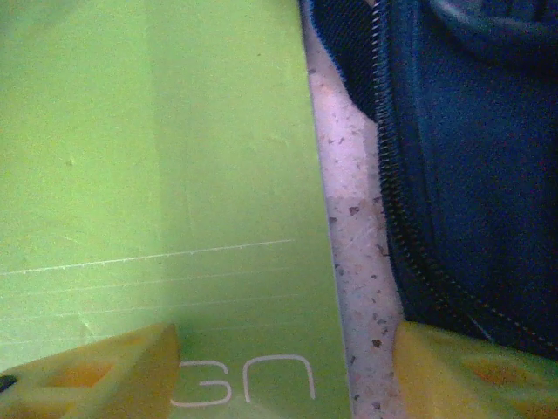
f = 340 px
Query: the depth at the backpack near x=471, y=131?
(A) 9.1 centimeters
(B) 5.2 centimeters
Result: (A) 9.1 centimeters
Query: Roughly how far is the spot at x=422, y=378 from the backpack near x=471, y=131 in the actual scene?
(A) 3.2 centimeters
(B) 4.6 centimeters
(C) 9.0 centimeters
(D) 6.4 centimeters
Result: (D) 6.4 centimeters
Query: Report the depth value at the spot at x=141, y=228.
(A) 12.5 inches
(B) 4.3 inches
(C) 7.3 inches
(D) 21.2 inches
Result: (B) 4.3 inches
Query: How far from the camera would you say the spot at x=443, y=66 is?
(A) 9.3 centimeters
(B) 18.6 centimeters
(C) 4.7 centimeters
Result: (A) 9.3 centimeters
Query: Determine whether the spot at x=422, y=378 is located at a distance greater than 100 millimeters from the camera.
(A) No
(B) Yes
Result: (A) No
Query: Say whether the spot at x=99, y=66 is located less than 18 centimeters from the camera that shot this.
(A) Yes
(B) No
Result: (A) Yes
